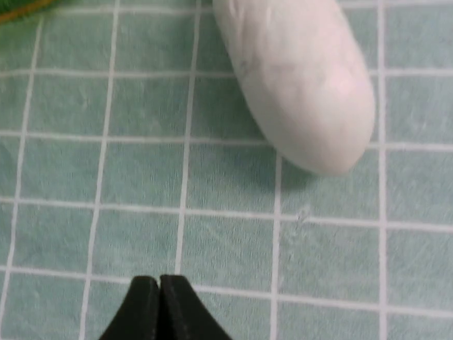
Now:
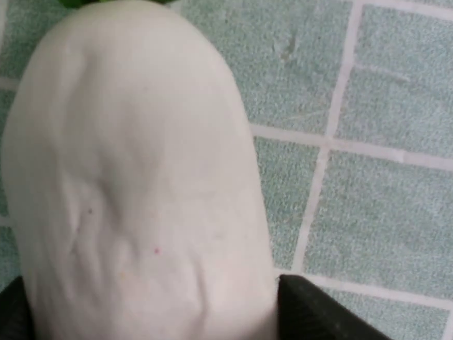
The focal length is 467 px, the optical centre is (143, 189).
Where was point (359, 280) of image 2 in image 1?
[423, 63]
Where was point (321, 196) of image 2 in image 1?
[388, 22]
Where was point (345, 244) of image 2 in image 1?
[409, 44]
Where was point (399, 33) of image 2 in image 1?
out of view
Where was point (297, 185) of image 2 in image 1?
[372, 19]
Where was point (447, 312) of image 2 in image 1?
out of view
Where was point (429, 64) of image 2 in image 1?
out of view
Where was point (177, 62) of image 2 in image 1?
out of view
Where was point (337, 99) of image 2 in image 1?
out of view
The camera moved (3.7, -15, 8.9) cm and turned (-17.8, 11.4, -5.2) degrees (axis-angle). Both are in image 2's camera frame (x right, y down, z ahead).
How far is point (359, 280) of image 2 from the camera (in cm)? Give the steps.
Same point in image 1: (423, 63)
Lens distortion: small
Corrected for the turn = (423, 63) rotated by (17.8, -11.4, 5.2) degrees = (352, -66)
Shift in y = -66 − 280 = -346 px
Pixels from centre = -66 − 189 = -255 px
Depth = (focal length × move down − pixels from centre × move ahead) ÷ shift = (467 × (-15) − (-255) × 8.9) ÷ (-346) = (-7005 − (-2269.5)) ÷ (-346) = -4735.5 ÷ (-346) = 13.7 cm
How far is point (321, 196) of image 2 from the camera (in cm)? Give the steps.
Same point in image 1: (388, 22)
Lens distortion: small
Corrected for the turn = (388, 22) rotated by (17.8, -11.4, 5.2) degrees = (330, -121)
Shift in y = -121 − 196 = -317 px
Pixels from centre = -121 − 189 = -310 px
Depth = (focal length × move down − pixels from centre × move ahead) ÷ shift = (467 × (-15) − (-310) × 8.9) ÷ (-317) = (-7005 − (-2759)) ÷ (-317) = -4246 ÷ (-317) = 13.4 cm
